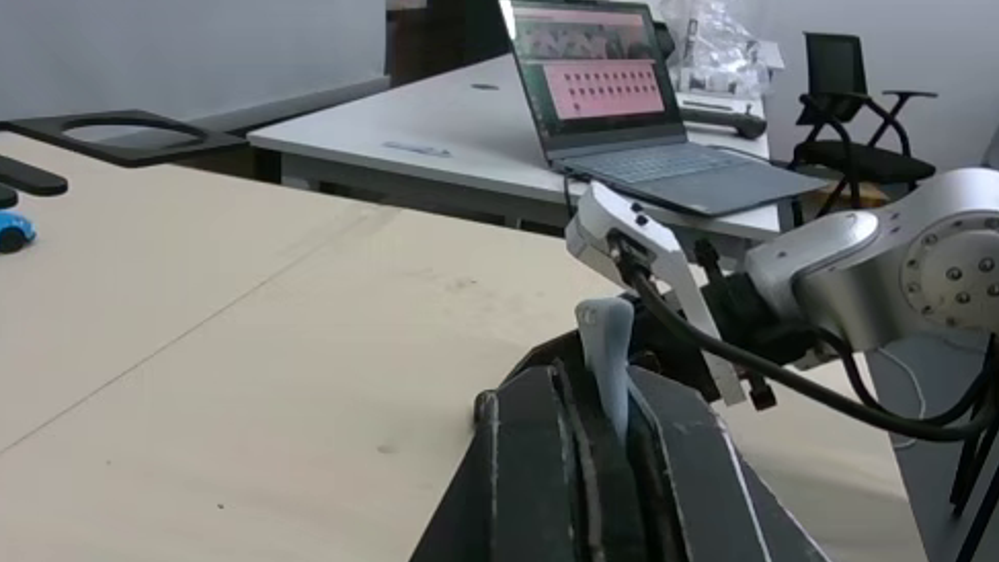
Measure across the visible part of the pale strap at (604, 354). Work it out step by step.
Real size ≈ 1.1 cm
Endpoints: (604, 298), (604, 413)
Apparent size = 413 − 298 = 115 px
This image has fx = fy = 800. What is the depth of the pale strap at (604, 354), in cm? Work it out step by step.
Distance = focal length × real size ÷ apparent size = 800 × 1.1 ÷ 115 = 7.7 cm
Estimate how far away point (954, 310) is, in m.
0.327
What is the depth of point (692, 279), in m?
0.350
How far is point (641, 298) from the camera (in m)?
0.339
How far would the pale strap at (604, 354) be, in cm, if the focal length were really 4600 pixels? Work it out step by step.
Distance = focal length × real size ÷ apparent size = 4600 × 1.1 ÷ 115 = 44.0 cm
